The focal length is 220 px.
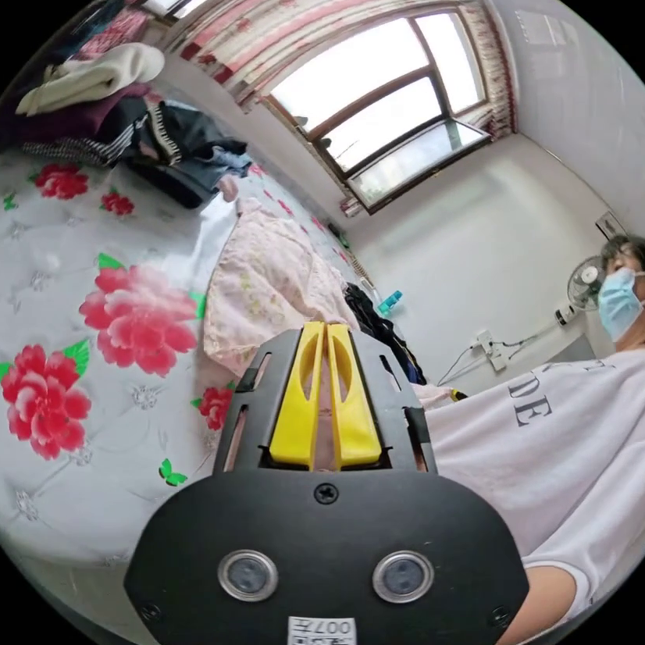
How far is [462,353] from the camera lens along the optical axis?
1459 mm

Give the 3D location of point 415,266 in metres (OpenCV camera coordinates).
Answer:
(0.841, -0.507, 1.837)

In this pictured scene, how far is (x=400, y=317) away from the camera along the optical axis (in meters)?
1.832

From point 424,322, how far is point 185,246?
172.4 centimetres

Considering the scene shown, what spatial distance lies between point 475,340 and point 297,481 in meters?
1.806

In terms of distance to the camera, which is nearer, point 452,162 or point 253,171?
point 253,171

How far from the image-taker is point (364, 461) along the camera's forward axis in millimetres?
61

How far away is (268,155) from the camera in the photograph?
1.408m

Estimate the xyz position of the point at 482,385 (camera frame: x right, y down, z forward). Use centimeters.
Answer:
(118.2, 46.8, 131.8)

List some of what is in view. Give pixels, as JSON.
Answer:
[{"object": "stacked clothes", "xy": [102, 115]}, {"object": "flowered bed", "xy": [71, 269]}]

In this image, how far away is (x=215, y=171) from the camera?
404 mm

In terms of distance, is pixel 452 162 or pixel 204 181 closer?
pixel 204 181

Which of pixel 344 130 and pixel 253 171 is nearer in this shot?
pixel 253 171

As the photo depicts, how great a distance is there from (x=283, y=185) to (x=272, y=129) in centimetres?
47.3

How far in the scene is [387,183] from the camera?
176.4cm

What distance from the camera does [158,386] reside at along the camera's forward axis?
25.1cm

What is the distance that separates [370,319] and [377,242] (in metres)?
1.266

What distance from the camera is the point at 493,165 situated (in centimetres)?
149.1
